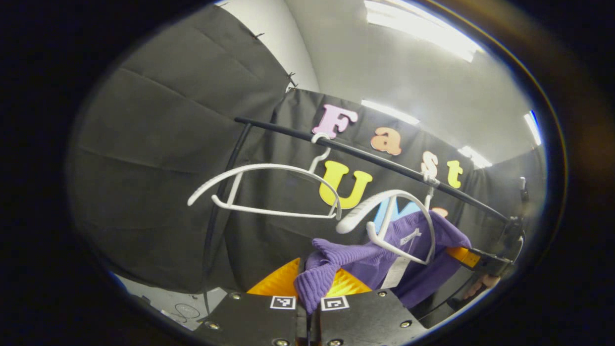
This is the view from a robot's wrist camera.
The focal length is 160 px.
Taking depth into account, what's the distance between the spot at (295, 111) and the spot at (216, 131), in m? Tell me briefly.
Straight-line distance, the spot at (295, 111) to the spot at (216, 131): 0.682 metres.
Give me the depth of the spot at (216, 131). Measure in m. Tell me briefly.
In camera coordinates, the spot at (216, 131) has a depth of 0.768 metres.
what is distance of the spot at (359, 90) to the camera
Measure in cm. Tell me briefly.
From where the picture was taken, the spot at (359, 90) is about 269.1 centimetres away.
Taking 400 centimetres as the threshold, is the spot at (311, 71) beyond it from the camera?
No.
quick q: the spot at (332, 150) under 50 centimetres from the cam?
No.
